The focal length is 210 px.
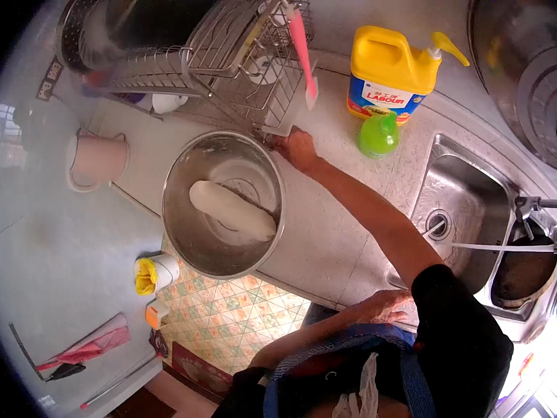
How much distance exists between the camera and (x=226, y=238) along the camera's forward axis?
1.773ft

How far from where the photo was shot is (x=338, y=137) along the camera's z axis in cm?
45.8

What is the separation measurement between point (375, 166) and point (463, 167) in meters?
0.420

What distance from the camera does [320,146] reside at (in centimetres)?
46.8

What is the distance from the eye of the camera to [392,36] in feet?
0.635

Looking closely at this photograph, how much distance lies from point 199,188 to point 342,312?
419 millimetres

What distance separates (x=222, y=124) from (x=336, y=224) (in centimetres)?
35.9

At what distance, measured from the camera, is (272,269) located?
0.498m

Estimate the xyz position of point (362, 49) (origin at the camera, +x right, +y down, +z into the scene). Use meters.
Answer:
(0.117, -0.238, 0.233)

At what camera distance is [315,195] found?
1.562 ft

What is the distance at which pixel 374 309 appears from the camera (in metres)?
0.324

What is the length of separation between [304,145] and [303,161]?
0.036 m

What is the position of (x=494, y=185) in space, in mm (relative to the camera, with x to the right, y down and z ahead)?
(759, -84, 460)

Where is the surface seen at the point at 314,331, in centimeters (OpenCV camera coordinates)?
(6.2, 22.7, 34.6)

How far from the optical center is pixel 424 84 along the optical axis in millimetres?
238

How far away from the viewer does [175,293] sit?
1603 mm
